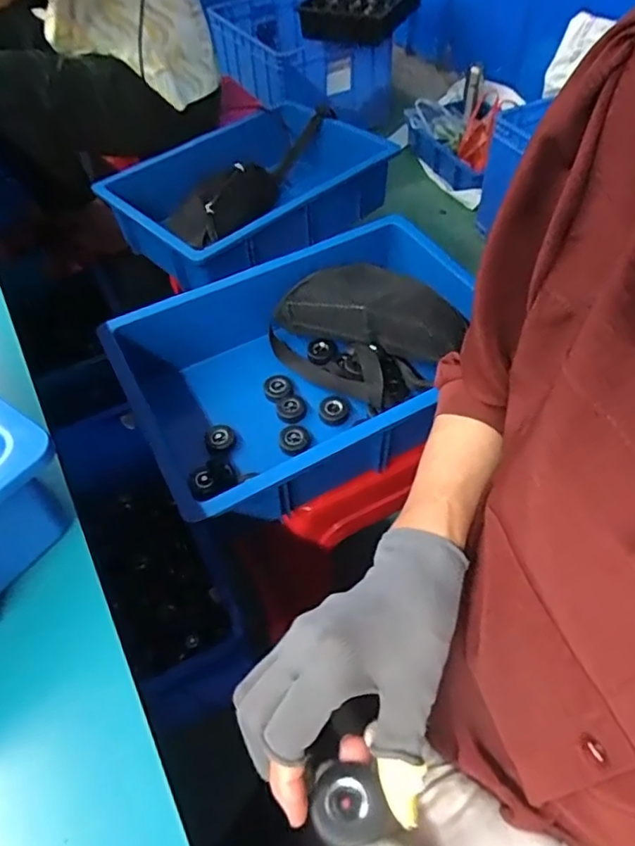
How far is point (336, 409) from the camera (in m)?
0.711
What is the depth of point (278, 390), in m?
0.739
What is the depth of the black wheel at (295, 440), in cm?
69.8
